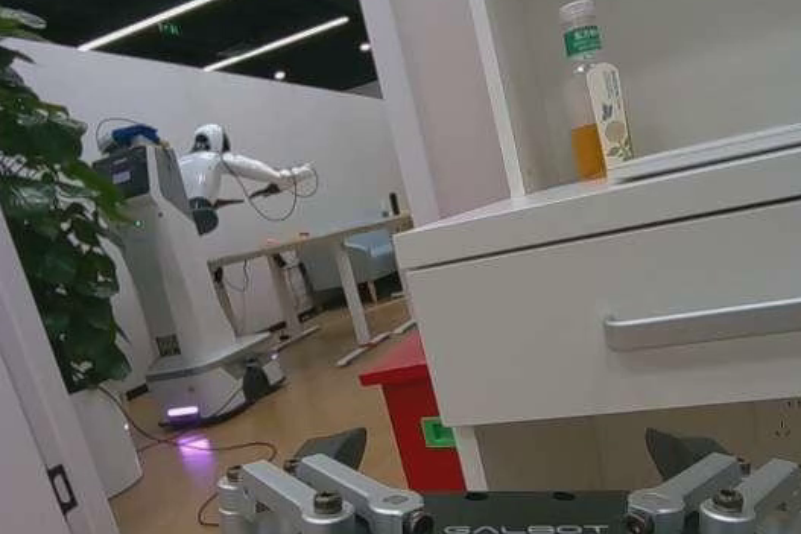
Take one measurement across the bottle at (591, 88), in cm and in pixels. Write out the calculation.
Real size ≈ 6.3 cm
Endpoints: (565, 93), (620, 83)
Apparent size = √((620 - 565)² + (93 - 83)²) = 56 px
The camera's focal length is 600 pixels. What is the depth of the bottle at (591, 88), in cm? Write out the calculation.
Distance = focal length × real size / apparent size = 600 × 6.3 / 56 = 67.5 cm
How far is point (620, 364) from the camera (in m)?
0.38
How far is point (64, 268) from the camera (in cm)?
189.9
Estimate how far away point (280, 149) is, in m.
4.98
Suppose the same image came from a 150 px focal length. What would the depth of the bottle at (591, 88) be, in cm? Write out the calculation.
Distance = focal length × real size / apparent size = 150 × 6.3 / 56 = 16.9 cm
